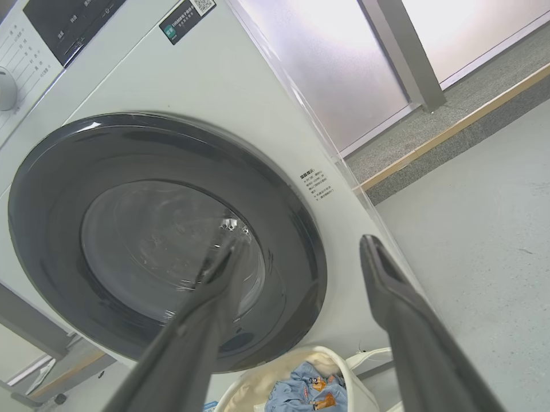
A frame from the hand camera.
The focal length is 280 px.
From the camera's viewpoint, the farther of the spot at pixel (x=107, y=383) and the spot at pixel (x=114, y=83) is the spot at pixel (x=107, y=383).
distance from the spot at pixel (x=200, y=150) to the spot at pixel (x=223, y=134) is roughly 4 cm
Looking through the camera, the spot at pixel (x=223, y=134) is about 37 cm away.
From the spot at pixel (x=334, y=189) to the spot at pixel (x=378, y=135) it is 97 cm.
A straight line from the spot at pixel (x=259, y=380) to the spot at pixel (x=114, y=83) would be 57 cm long.
